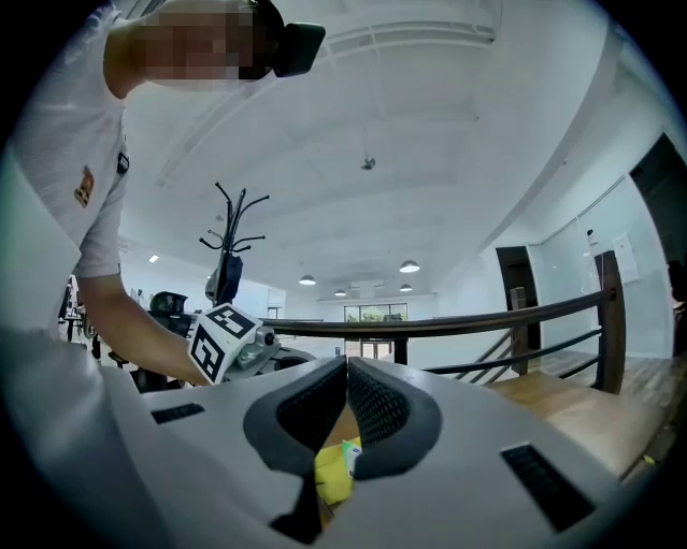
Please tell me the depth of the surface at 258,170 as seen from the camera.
109 in

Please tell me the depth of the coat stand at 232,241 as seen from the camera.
34 in

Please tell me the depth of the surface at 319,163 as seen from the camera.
109 in

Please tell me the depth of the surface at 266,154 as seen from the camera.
98 in

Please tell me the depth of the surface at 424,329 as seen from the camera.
26 in

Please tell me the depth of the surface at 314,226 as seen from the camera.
174 in

